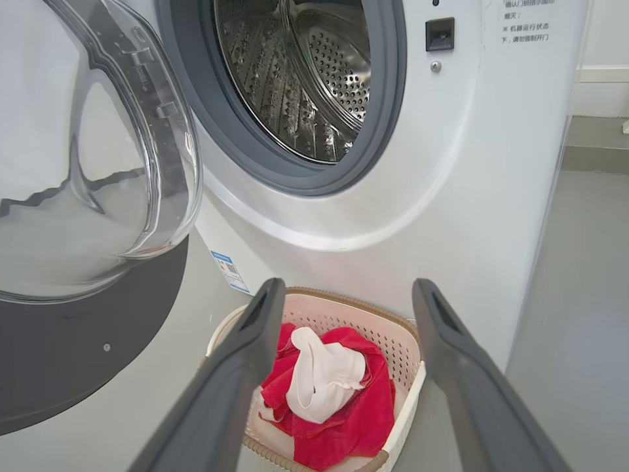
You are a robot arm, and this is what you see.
(1) The basket @ <391, 341> from the blue label sticker @ <227, 269>, distance? (Unit: cm) Reply in plain English.
Solution: Around 41.8 cm.
(2) Does the clothes @ <325, 387> have a width larger than 5 cm?
Solution: Yes
(3) Give the depth of the clothes @ <325, 387> relative to the camera. (Unit: cm) Reply in plain English.
Solution: About 42.9 cm.
(4) Of the blue label sticker @ <227, 269> and the basket @ <391, 341>, which lies nearer to the camera? Reply in plain English.
Solution: It looks like the basket is nearer.
